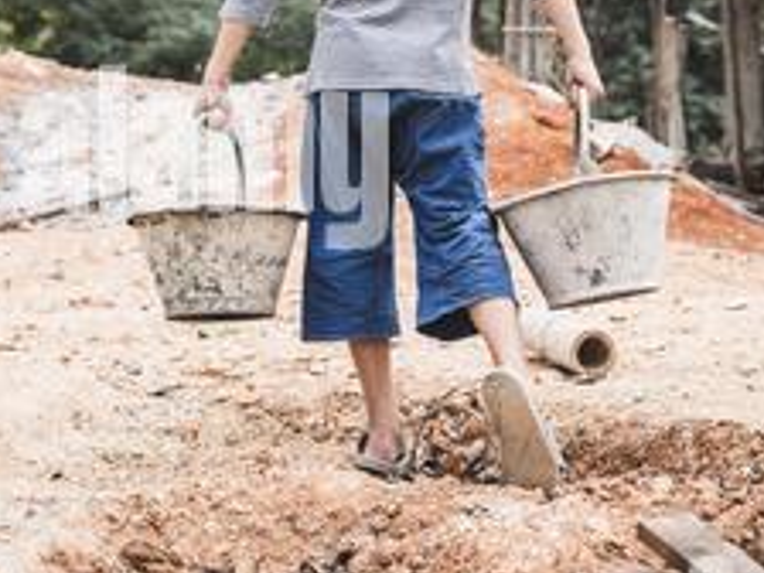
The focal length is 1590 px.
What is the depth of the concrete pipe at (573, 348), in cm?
432.4
